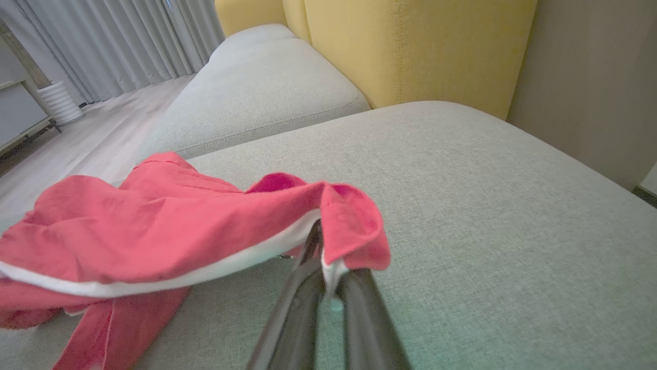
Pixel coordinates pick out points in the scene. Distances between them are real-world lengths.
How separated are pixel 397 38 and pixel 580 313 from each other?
0.49m

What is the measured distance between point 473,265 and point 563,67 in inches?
21.16

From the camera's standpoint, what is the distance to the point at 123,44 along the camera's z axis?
2.73 m

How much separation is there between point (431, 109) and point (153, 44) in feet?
11.93

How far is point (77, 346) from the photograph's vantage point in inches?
5.50

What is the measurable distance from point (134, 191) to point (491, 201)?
0.930 feet

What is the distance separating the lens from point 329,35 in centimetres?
87.1

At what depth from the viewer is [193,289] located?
0.624 ft

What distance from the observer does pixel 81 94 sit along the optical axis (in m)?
2.85

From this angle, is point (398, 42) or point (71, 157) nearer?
point (398, 42)

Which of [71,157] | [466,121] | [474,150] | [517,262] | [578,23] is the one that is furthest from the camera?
[71,157]

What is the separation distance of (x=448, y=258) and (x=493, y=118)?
27.5 centimetres

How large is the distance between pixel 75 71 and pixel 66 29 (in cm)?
42.1

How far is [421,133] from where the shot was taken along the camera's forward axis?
31.8 cm

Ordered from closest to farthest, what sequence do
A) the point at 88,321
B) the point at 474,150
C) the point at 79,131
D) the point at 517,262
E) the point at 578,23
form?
1. the point at 88,321
2. the point at 517,262
3. the point at 474,150
4. the point at 578,23
5. the point at 79,131

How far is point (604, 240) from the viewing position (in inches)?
6.75

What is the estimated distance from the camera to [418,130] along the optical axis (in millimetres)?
324

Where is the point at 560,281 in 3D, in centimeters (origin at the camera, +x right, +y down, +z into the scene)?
(14.6, 4.8, 15.4)

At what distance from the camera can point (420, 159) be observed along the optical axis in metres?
0.27

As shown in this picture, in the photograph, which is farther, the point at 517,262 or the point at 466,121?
the point at 466,121

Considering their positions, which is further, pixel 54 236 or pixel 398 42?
pixel 398 42

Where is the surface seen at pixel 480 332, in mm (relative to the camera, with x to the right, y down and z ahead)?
(86, 72, 141)

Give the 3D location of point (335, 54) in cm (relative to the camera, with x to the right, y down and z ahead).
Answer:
(2.2, -50.3, 83.7)
